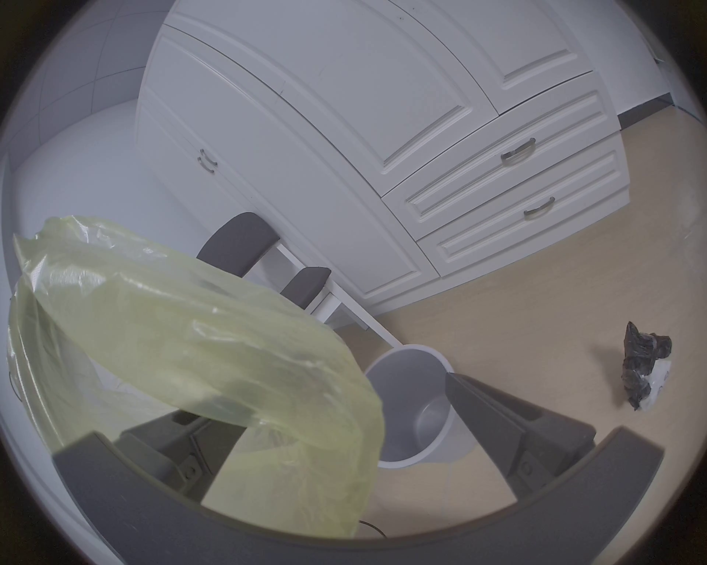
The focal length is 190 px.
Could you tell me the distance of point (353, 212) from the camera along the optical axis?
60.4cm

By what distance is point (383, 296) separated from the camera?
83.6cm

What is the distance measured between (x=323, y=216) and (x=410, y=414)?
67.1cm

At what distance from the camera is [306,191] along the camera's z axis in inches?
23.42

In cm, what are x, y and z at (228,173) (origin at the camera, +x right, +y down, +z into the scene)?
(-49.9, -43.3, 60.7)

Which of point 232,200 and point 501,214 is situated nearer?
point 501,214

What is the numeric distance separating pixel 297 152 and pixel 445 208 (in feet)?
1.570

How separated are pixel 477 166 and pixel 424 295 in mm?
523

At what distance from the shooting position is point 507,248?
52.2 centimetres

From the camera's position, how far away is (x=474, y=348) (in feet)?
1.572

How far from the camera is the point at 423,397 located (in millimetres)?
435

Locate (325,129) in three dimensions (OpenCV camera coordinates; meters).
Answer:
(-0.081, -0.431, 0.444)

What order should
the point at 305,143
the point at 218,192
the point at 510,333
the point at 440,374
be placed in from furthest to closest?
the point at 218,192
the point at 305,143
the point at 510,333
the point at 440,374

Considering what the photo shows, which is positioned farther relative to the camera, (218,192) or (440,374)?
(218,192)

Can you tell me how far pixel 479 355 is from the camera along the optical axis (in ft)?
1.491

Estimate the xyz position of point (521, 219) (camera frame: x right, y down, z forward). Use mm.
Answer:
(506, -191, 445)

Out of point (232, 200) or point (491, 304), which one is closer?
point (491, 304)

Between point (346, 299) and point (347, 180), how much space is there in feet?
1.172

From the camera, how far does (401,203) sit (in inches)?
21.13

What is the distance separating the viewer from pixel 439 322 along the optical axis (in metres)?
0.649

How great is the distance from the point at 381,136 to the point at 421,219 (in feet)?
0.875

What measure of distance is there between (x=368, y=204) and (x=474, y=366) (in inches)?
22.35

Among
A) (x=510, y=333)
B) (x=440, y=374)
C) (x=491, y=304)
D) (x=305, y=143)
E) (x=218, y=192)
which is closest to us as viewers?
(x=440, y=374)
